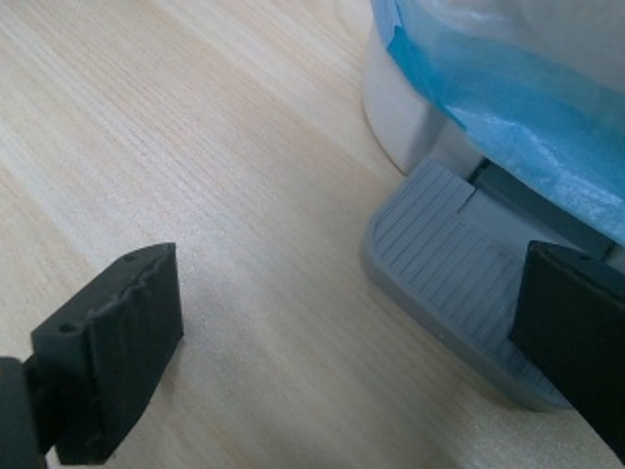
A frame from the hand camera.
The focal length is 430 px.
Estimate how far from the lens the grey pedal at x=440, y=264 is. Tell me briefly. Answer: 11.2 centimeters, roughly.
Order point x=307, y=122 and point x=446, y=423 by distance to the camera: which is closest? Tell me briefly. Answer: Point x=446, y=423 is in front.
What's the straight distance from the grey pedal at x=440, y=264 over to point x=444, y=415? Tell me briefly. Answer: I get 3.7 centimeters.
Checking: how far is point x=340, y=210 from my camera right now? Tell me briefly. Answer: 13.1 centimeters.
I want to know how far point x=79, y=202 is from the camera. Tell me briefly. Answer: Approximately 11.9 centimeters.
